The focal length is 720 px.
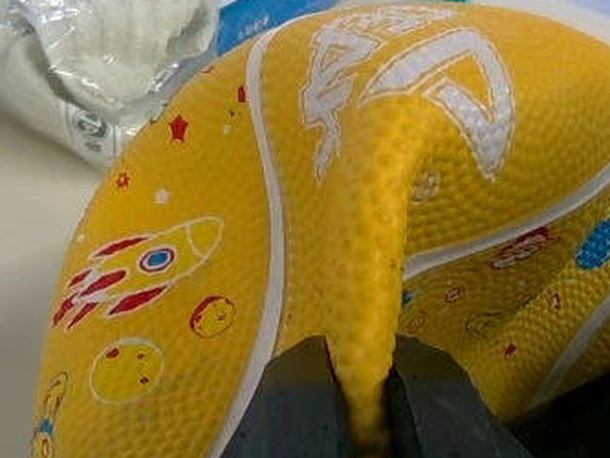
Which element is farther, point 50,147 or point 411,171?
point 50,147

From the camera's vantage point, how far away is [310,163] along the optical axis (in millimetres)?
107

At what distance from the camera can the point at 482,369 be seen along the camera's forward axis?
14.9 cm

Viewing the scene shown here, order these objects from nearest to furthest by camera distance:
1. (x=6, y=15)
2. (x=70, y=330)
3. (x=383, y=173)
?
(x=383, y=173), (x=70, y=330), (x=6, y=15)

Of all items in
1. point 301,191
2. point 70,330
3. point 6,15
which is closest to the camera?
point 301,191

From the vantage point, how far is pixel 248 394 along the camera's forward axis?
10.3 centimetres

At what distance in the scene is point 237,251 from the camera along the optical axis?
12.3 centimetres

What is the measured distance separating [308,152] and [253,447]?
5.2 cm

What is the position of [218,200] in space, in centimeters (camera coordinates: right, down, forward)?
(-1.6, -0.5, 13.1)

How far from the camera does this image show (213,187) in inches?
5.25

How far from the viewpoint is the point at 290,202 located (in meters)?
0.112

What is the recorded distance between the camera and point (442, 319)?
0.128m

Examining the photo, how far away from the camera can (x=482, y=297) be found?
130mm

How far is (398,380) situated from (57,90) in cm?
26.4

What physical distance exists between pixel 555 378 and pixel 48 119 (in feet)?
0.785

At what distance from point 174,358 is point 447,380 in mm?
54

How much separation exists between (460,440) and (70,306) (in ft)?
0.316

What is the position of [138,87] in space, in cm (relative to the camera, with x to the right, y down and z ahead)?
(-7.4, -6.2, 32.2)

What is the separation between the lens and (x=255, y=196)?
0.123 m

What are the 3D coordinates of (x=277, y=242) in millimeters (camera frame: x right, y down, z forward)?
(-4, 2, 114)

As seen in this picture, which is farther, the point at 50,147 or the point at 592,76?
the point at 50,147

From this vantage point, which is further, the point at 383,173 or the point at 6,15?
the point at 6,15
